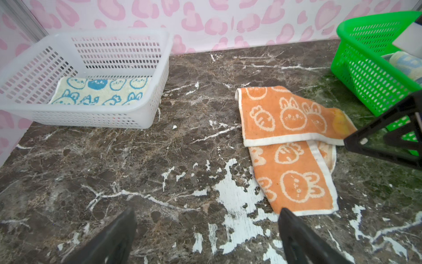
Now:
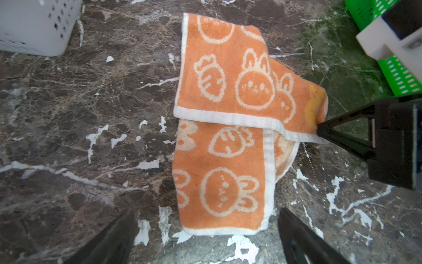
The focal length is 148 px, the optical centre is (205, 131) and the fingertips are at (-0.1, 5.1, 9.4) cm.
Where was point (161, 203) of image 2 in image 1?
[210, 221]
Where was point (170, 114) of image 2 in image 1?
[212, 157]
